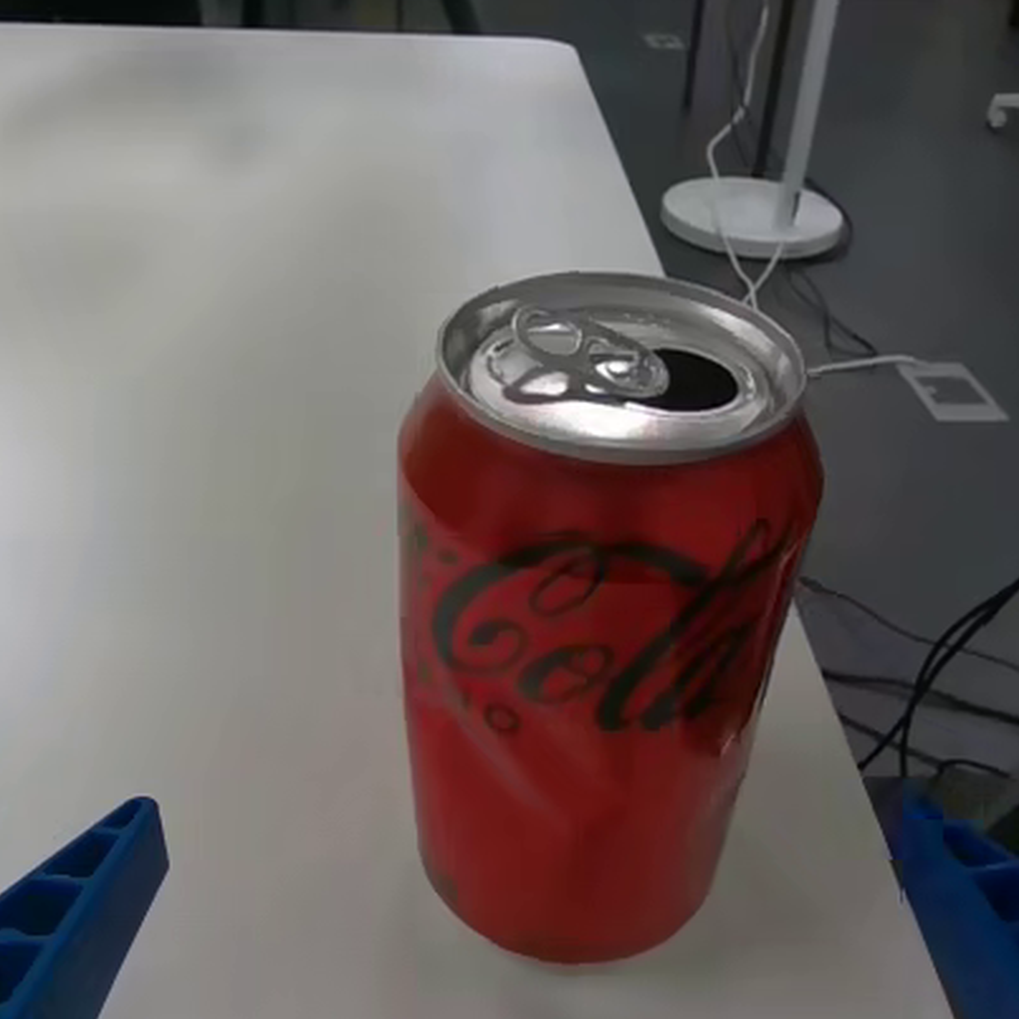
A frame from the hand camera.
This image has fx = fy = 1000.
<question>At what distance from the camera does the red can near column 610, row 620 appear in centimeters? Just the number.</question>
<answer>13.7</answer>
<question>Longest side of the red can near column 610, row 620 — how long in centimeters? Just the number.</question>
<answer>12.9</answer>
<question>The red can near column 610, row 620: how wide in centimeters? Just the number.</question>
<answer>6.1</answer>
